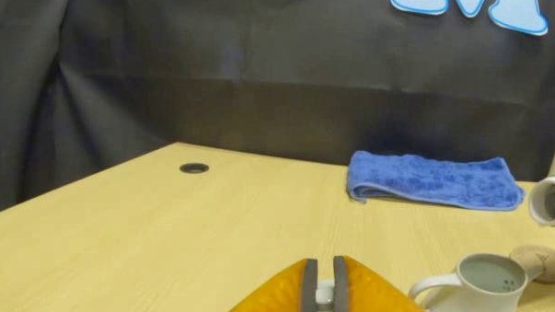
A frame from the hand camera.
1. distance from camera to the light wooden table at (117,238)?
12.2 inches
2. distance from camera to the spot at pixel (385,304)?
3.7 inches
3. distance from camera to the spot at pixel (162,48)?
25.5 inches
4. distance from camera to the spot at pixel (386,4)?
20.3 inches
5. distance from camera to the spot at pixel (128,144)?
30.5 inches
